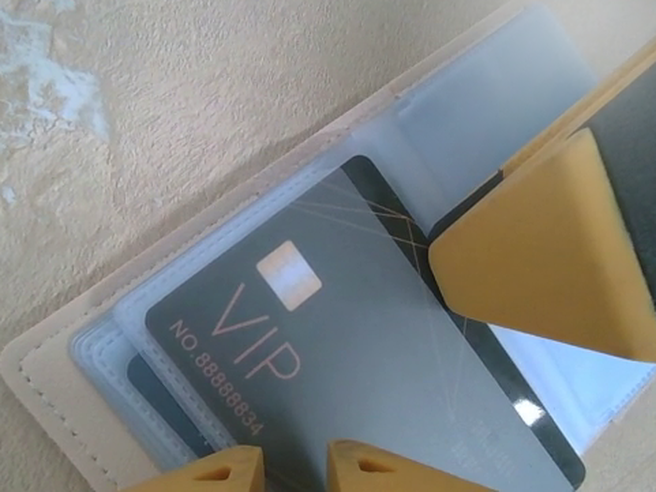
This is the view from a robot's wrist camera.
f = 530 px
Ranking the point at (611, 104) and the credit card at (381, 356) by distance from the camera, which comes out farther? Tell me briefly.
The credit card at (381, 356) is deeper.
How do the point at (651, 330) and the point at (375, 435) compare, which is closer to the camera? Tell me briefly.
Looks like the point at (651, 330).
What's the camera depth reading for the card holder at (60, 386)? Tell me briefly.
Estimated at 9.2 cm.
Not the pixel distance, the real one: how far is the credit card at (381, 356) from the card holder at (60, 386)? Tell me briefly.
About 6.1 cm, straight-line.
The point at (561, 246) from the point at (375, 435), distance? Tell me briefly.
It comes to 5.0 cm.
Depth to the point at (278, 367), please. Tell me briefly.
Roughly 9.8 cm from the viewpoint.
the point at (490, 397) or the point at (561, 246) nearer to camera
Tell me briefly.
the point at (561, 246)
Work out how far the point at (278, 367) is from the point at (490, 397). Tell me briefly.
It comes to 4.7 cm.
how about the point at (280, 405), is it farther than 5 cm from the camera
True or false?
True.
